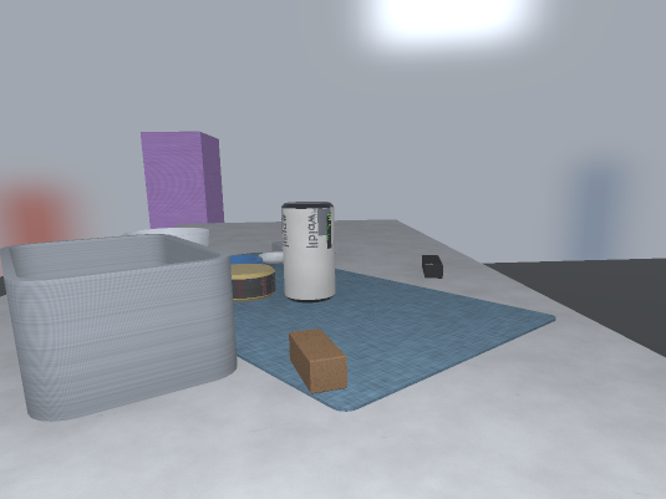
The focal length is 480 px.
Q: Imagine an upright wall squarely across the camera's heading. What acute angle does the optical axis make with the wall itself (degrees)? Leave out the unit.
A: 81
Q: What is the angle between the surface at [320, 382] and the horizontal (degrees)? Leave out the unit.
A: 90
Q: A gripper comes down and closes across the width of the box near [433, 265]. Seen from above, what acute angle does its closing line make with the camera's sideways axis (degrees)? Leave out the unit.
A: 7
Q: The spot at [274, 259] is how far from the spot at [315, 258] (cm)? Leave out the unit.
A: 28.0
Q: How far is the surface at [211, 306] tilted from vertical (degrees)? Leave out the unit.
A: 0
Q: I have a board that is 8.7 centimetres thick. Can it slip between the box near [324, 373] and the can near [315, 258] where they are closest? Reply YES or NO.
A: YES
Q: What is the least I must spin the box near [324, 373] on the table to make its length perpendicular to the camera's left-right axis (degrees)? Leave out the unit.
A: 17
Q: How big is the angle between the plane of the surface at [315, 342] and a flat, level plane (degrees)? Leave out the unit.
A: 0
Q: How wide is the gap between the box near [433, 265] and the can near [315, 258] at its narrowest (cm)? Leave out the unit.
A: 17.1
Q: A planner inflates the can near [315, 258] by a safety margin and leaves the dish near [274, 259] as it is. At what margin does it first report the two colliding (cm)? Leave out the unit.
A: 20.9
